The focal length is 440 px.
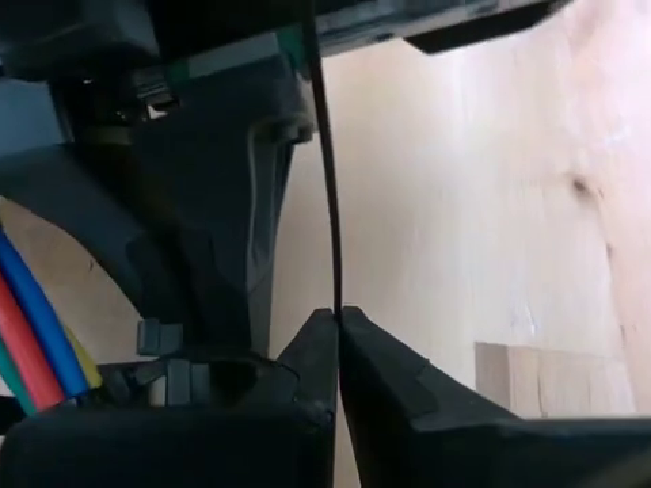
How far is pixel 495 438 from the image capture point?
0.04 meters

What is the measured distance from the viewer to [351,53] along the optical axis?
165mm

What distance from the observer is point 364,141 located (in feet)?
0.49

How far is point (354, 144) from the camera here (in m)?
0.15

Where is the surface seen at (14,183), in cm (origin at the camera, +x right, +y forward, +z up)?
(-6.2, 8.3, 1.2)

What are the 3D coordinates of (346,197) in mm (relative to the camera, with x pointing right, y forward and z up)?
(6, 140, 15)

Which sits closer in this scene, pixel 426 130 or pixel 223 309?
pixel 223 309

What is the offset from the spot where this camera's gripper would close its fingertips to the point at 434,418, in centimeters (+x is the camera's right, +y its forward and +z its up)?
(1.2, -5.2, -0.3)

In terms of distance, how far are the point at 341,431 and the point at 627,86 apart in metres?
0.16

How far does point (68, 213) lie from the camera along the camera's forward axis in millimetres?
89

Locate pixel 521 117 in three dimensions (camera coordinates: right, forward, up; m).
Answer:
(0.068, 0.157, 0.044)

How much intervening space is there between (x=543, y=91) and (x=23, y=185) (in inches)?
6.51

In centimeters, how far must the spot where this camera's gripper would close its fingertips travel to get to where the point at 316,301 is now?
1.7

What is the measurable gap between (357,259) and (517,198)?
56 mm

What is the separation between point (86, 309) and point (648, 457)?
12.5 centimetres

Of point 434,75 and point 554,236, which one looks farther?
point 434,75

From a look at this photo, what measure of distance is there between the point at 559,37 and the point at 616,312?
4.28 inches

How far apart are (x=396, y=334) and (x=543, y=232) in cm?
5.7

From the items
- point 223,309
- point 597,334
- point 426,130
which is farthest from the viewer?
point 426,130

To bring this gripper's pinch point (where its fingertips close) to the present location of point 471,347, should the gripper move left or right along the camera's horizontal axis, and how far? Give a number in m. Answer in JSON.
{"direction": "right", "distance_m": 0.038}

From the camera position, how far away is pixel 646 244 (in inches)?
5.51

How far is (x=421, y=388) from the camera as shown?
0.07 metres

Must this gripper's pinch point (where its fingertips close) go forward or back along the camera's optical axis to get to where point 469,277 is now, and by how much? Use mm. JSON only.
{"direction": "forward", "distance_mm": 22}

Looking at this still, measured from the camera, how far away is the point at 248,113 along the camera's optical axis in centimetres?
8.4

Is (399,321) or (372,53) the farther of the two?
(372,53)

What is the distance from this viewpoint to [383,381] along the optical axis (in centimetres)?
7.0

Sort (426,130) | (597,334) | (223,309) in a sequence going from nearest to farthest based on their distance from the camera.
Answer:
1. (223,309)
2. (597,334)
3. (426,130)
